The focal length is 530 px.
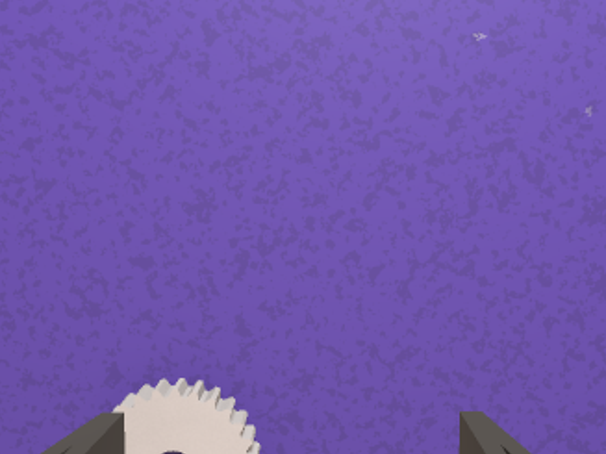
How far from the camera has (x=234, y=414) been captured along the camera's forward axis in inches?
6.72

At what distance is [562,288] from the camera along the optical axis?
0.164 meters

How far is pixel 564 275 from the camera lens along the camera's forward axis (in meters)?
0.163

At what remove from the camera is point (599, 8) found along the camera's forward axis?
0.501ft

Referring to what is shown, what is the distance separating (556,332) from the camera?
0.544 feet

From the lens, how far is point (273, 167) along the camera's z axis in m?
0.163

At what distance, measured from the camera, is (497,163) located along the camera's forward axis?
0.160m

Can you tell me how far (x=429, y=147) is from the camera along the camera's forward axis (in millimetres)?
160
